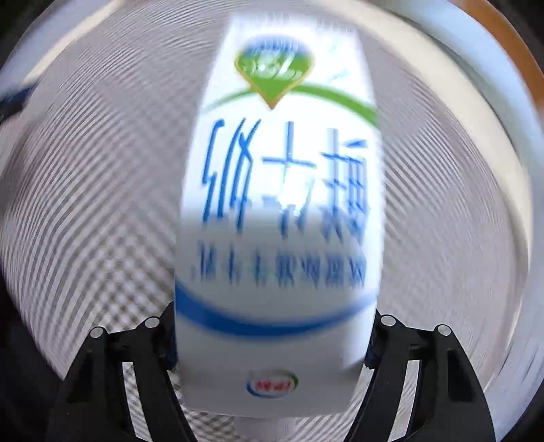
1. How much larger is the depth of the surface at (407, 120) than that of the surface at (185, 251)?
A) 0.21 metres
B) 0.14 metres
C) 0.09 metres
B) 0.14 metres
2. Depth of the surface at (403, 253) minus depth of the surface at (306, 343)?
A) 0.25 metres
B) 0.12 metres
B) 0.12 metres
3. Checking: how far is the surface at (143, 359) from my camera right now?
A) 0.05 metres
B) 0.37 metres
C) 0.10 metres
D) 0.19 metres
A) 0.05 metres
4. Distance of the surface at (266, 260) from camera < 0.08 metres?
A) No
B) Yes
B) Yes
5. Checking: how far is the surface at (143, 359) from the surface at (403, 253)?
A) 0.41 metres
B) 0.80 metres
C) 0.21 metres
C) 0.21 metres
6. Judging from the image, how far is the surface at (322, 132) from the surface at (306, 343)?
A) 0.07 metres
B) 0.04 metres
A) 0.07 metres
